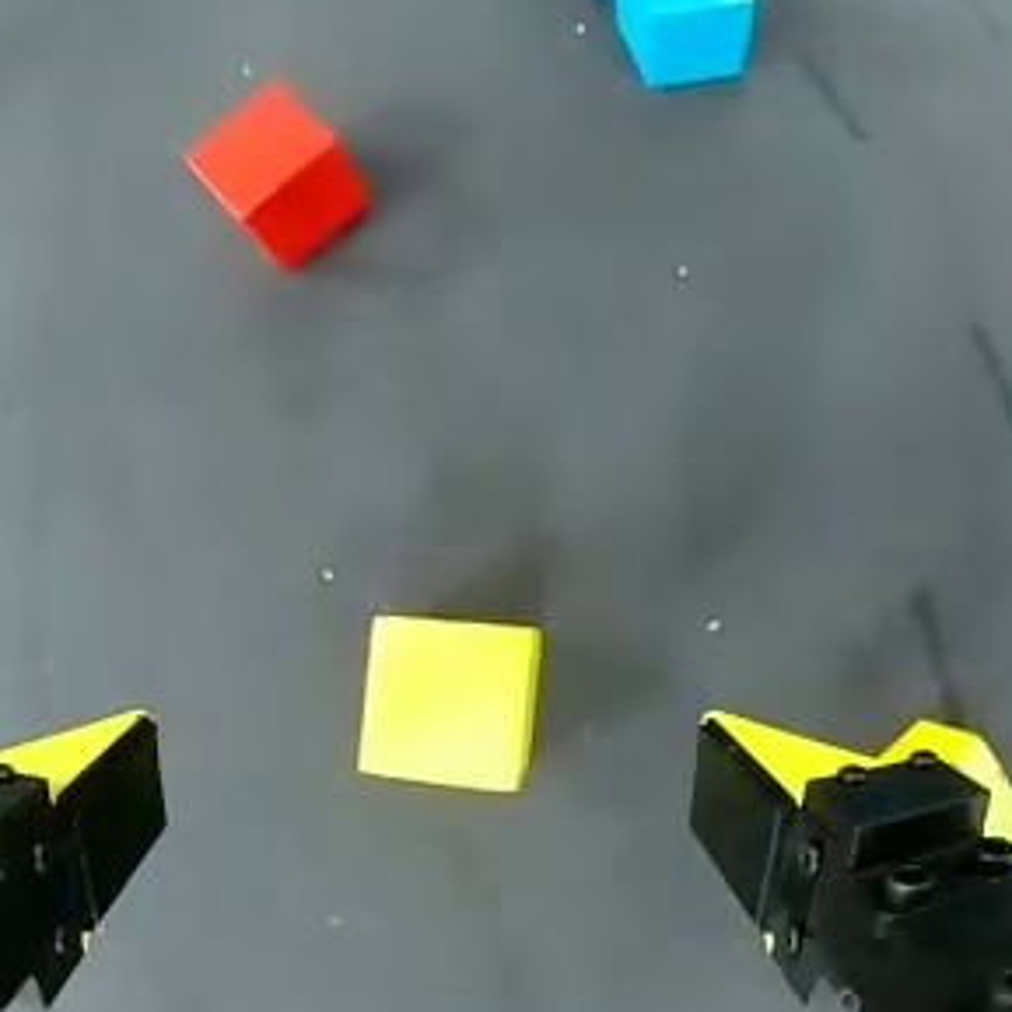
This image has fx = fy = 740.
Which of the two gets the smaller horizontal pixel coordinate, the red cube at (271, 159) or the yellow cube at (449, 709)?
the red cube
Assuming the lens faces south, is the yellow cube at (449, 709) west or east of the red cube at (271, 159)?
west
